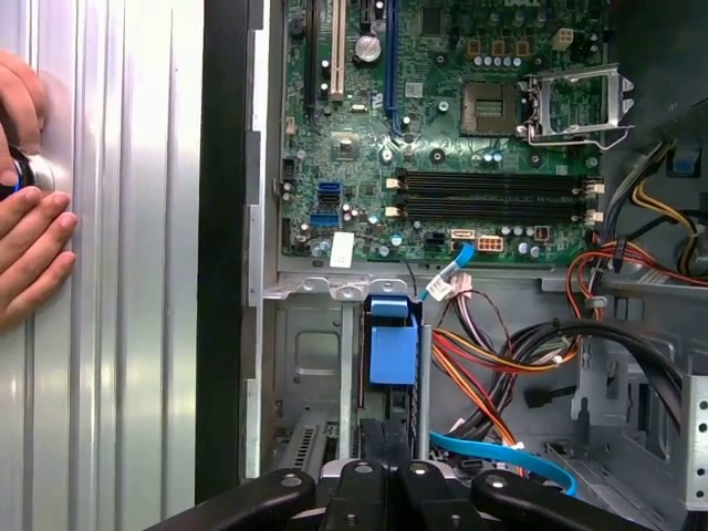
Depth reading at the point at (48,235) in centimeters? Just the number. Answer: 35.3
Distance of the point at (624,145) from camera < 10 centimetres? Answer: Nope.
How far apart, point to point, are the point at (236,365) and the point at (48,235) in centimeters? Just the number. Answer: 26.9
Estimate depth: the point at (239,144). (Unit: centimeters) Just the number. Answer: 18.5
